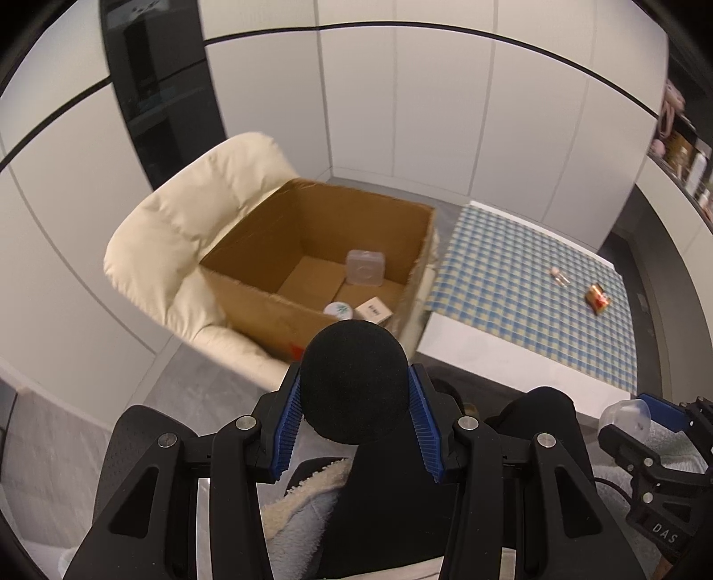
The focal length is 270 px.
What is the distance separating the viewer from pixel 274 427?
75 millimetres

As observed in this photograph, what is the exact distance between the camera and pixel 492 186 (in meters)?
1.26

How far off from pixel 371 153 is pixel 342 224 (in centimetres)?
116.0

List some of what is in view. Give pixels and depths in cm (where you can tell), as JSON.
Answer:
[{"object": "black foam ball", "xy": [355, 379], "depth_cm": 10.6}, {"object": "cream padded armchair", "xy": [178, 232], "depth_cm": 44.6}, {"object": "tabletop", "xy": [535, 277], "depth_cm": 55.7}, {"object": "small orange-red packet", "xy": [597, 298]}, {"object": "small white carton", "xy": [373, 310], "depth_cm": 50.7}, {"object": "cardboard box", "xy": [268, 308], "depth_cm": 34.8}]

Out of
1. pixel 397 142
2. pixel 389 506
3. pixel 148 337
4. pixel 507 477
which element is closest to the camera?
pixel 507 477

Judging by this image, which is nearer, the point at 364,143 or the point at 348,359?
the point at 348,359

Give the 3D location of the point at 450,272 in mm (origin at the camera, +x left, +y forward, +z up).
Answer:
(-206, 569, 66)

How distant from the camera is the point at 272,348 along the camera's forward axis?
0.46 metres

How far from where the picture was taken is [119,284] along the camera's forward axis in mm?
334

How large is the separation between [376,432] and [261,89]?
1286 millimetres

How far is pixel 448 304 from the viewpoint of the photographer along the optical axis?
0.52 m

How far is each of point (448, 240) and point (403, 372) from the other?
4.287ft

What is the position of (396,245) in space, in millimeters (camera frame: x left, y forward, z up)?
(-82, 530, 115)

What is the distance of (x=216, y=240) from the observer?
0.54 metres

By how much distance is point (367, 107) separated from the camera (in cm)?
121.1

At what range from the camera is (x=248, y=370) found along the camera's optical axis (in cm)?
38.0

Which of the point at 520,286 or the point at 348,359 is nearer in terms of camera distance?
the point at 348,359

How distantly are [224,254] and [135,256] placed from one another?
0.565 ft
